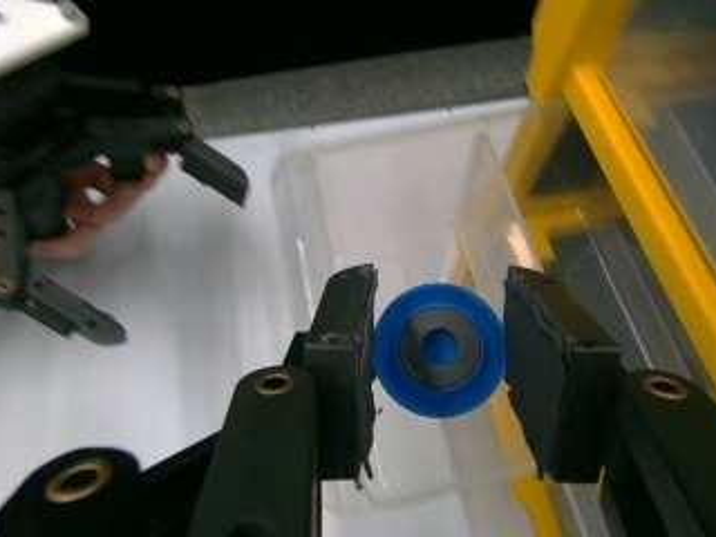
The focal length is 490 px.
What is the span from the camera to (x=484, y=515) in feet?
0.97

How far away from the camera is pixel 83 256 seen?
37.4 centimetres

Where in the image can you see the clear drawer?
(388, 224)

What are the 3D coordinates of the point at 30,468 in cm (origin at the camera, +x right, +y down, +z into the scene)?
(-20.0, 12.3, 31.1)

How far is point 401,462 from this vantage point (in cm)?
31.1

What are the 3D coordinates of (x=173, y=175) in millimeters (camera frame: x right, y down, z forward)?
(-149, -75, 405)

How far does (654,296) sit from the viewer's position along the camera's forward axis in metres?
0.21

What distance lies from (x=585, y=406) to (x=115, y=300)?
35.5cm

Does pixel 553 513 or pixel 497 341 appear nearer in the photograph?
pixel 497 341

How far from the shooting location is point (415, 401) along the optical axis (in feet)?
0.28

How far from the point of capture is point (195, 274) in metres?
0.37

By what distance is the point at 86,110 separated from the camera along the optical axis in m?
0.25

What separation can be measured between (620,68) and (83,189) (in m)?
0.29

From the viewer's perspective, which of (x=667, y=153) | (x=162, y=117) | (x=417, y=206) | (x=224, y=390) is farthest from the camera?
(x=224, y=390)

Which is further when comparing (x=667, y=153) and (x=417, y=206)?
(x=417, y=206)

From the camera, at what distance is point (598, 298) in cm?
23.4

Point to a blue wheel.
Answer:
(437, 350)

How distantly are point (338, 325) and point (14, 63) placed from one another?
0.21 meters

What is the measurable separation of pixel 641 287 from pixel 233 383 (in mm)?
254
